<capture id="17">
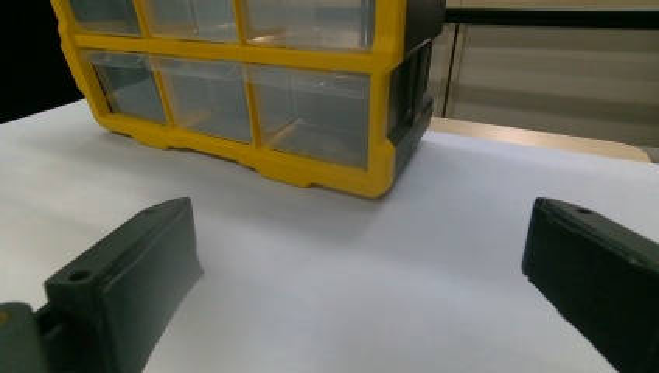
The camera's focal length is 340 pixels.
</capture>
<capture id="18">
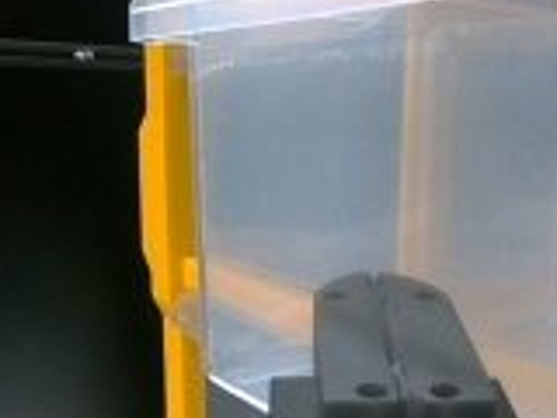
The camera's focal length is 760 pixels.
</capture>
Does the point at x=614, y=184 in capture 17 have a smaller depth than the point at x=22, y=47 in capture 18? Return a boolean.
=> True
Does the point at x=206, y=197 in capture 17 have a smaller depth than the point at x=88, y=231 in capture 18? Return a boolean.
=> True
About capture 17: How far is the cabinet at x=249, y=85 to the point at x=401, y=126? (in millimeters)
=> 137 millimeters.
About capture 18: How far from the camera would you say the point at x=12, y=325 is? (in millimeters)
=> 1200 millimeters.
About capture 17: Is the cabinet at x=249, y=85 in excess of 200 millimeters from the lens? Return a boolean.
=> True
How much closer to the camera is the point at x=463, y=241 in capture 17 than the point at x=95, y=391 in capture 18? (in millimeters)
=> 1042 millimeters.
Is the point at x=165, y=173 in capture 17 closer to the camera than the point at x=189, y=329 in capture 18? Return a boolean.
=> False
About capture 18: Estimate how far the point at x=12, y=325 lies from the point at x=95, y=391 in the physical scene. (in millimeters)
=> 186 millimeters.
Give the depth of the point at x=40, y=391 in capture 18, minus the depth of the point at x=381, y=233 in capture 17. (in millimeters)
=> 978 millimeters.
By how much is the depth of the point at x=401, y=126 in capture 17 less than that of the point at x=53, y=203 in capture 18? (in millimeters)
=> 950 millimeters.
